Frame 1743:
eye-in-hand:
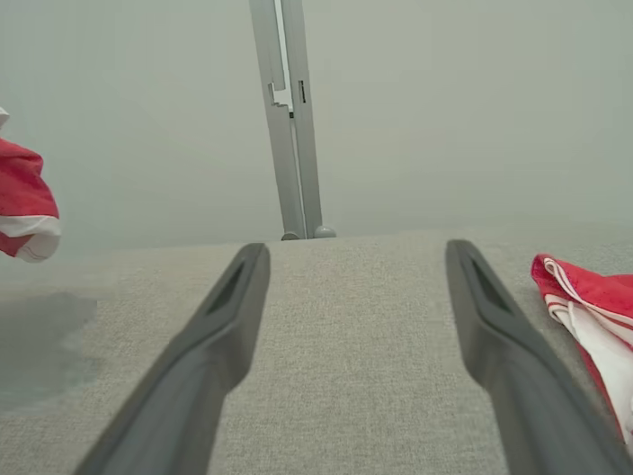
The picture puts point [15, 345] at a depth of 36 cm.
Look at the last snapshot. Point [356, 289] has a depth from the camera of 38 cm.
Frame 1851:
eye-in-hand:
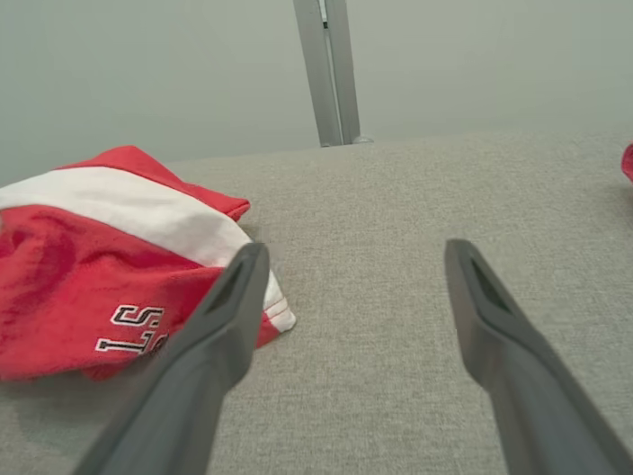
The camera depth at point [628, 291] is 23 cm.
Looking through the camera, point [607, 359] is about 20 cm away.
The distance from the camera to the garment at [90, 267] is 20 cm.
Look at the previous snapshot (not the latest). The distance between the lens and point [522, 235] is 46 cm.
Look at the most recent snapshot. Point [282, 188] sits 37 cm from the camera.
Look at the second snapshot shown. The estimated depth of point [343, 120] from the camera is 70 cm.
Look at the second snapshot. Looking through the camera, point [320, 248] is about 29 cm away.
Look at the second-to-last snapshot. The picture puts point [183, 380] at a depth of 7 cm.
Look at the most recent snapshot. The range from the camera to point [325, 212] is 33 cm.
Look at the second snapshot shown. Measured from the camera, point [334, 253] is 29 cm away.
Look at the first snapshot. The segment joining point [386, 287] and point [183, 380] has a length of 32 cm.
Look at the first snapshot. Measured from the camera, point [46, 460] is 26 cm away.
